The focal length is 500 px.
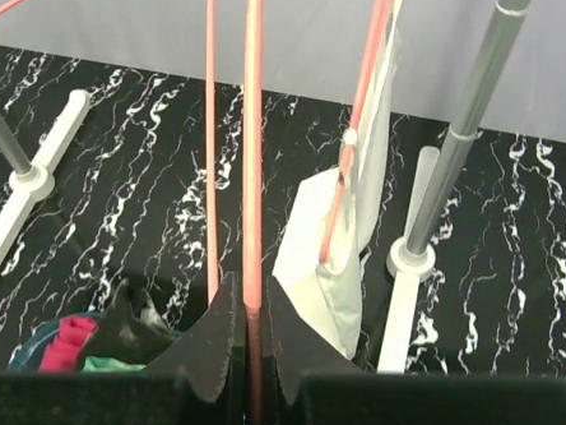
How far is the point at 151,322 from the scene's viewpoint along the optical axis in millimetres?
497

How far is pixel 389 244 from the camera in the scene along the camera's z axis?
2.227 feet

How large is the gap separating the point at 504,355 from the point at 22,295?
1.996 feet

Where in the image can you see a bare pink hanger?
(254,139)

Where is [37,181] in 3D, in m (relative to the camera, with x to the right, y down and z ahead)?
(-0.357, -0.044, 0.708)

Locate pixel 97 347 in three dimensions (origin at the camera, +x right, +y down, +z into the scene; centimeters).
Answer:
(-17.8, 12.9, 46.6)

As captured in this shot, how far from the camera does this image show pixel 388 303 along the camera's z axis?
632 millimetres

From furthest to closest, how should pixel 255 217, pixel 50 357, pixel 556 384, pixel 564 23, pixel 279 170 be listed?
pixel 279 170 → pixel 564 23 → pixel 50 357 → pixel 255 217 → pixel 556 384

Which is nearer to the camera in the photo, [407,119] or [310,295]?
[310,295]

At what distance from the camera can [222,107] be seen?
824 millimetres

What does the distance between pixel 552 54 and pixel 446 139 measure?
318 millimetres

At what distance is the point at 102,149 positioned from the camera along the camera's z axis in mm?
775

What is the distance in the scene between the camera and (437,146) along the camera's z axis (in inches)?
30.55

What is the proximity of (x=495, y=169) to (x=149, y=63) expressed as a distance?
0.591 m

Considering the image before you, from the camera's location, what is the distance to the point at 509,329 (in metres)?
0.613

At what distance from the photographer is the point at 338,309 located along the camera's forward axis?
1.684 ft

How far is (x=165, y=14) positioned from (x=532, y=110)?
1.872 ft

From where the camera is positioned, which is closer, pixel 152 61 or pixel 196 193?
pixel 196 193
